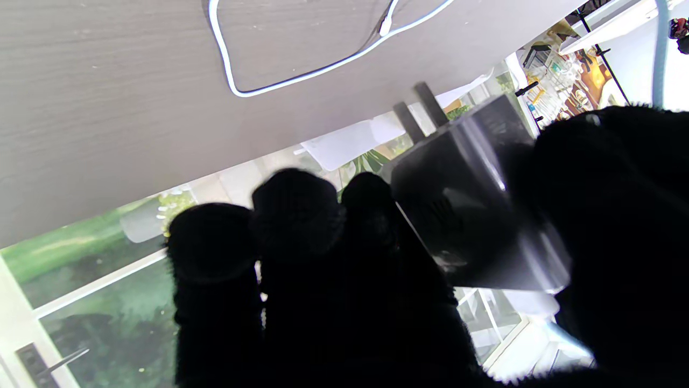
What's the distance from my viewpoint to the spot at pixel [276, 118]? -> 382 millimetres
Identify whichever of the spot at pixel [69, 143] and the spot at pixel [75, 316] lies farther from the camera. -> the spot at pixel [75, 316]
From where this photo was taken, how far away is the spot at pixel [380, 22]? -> 279 millimetres
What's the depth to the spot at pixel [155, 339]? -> 396 millimetres
